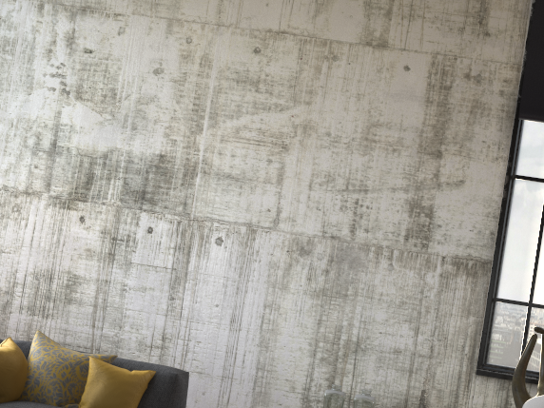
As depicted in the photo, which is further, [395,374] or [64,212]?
[64,212]

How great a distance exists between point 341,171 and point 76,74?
8.03ft

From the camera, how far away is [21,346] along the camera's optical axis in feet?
15.7

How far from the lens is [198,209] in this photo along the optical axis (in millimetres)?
7216

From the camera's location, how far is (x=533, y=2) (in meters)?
7.04

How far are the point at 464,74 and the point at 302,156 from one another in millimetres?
1504

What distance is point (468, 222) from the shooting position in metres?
6.82

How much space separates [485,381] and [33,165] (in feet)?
13.9

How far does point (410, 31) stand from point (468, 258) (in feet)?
6.41

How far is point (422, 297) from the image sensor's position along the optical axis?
6.80 metres

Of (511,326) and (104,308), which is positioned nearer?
(511,326)

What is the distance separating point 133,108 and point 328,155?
1724mm

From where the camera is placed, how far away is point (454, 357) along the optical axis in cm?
670

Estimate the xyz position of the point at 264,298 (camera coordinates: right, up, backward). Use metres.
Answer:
(-0.06, -0.78, -7.02)

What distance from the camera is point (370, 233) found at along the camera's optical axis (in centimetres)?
694

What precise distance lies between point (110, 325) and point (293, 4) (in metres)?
3.12

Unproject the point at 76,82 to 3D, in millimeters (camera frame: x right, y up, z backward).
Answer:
(-1664, 1032, -7539)

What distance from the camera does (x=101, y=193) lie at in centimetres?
738

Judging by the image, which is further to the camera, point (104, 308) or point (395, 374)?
point (104, 308)

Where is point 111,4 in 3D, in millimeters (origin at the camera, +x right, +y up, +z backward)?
(-1362, 1703, -7579)

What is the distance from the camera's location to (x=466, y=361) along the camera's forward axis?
6.67 meters
